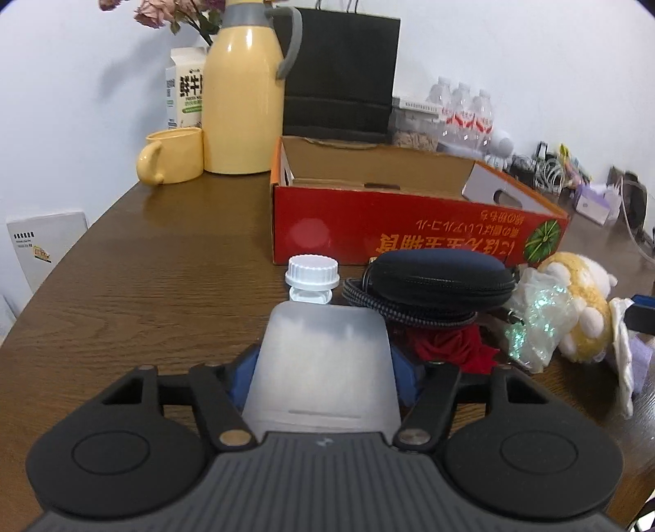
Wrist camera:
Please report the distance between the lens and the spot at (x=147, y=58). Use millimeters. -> 501 mm.
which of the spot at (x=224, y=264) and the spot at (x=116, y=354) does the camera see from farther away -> The spot at (x=224, y=264).
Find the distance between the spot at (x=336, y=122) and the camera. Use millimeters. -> 569 mm.
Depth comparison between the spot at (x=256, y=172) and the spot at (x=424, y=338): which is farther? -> The spot at (x=256, y=172).
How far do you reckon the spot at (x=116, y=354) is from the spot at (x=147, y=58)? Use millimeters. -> 720 mm.
